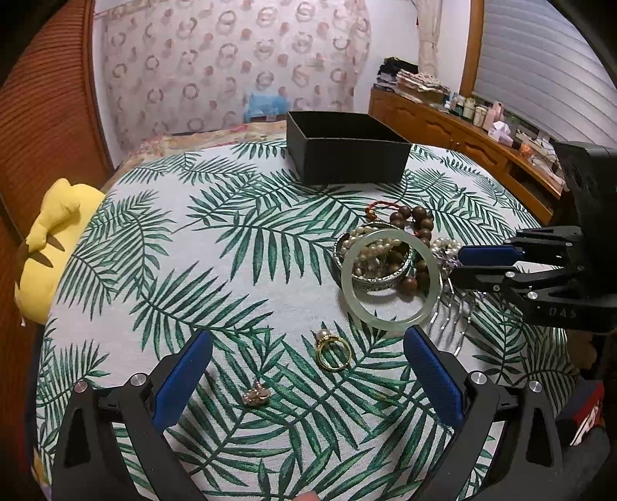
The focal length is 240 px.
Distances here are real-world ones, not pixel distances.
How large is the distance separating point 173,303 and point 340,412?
0.131m

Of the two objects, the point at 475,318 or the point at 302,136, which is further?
the point at 302,136

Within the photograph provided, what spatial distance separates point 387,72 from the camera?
153.4 centimetres

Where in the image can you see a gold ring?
[334,351]

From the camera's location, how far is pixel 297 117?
29.1 centimetres

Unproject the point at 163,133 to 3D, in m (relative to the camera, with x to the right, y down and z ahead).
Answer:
(-1.269, -1.131, 1.563)

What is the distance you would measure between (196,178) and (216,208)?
81 mm

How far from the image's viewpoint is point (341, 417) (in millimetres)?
110

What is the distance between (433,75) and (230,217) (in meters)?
2.210

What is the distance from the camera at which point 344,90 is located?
5.644ft

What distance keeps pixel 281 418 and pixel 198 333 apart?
6.4 cm

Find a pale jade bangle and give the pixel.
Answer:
(390, 283)

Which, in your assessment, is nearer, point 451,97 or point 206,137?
point 206,137

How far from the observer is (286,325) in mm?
146

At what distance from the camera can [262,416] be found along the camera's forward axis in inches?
4.24

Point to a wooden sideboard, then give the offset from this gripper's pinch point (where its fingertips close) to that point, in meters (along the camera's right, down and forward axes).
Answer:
(463, 135), offset (0.936, -0.803, 0.927)

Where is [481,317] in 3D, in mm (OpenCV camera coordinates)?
(142, 45, 153)

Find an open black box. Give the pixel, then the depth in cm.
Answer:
(347,154), 22.9 cm

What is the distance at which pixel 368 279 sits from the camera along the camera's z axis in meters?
0.156

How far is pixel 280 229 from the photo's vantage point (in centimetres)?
20.3

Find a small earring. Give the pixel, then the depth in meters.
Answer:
[257,397], 0.107 meters

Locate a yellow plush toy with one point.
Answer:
[50,239]
